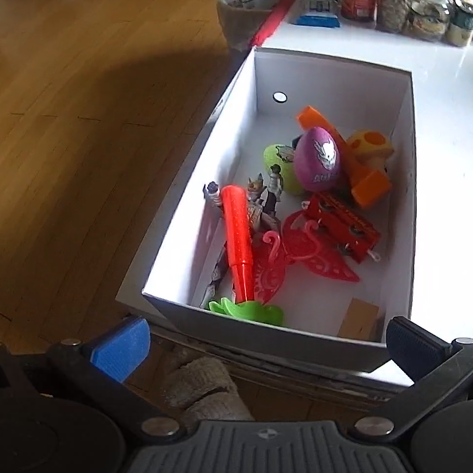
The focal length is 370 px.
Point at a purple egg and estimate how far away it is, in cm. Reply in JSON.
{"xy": [319, 158], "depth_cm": 35.6}
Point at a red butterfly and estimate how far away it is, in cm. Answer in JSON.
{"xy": [302, 259], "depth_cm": 37.1}
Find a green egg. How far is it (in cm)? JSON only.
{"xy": [278, 161], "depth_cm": 40.6}
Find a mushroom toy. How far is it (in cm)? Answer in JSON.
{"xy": [371, 146], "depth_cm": 39.4}
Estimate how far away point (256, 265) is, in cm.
36.6
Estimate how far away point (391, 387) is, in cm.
34.1
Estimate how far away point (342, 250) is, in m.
0.387
